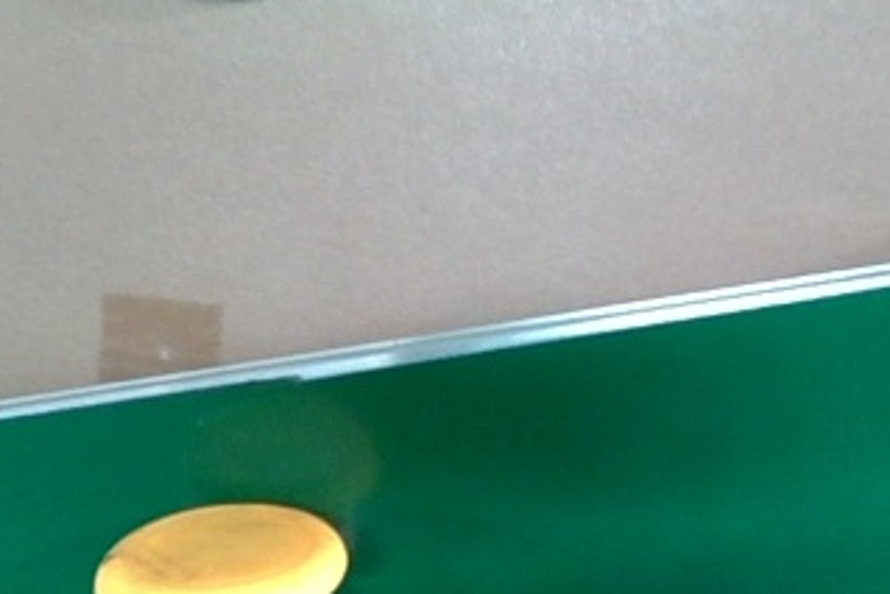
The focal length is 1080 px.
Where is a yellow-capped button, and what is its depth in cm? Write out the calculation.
Position in the image: (207, 581)
Opposite edges: (95, 588), (345, 570)
Span in pixels = √((345 - 95)² + (588 - 570)²) = 251 px
Physical span ≈ 4.0 cm
Depth = focal length · physical span / span in pixels = 1080 · 4.0 / 251 = 17.2 cm
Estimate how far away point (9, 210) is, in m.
0.258
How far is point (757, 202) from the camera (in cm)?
25.4
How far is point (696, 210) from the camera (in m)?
0.254
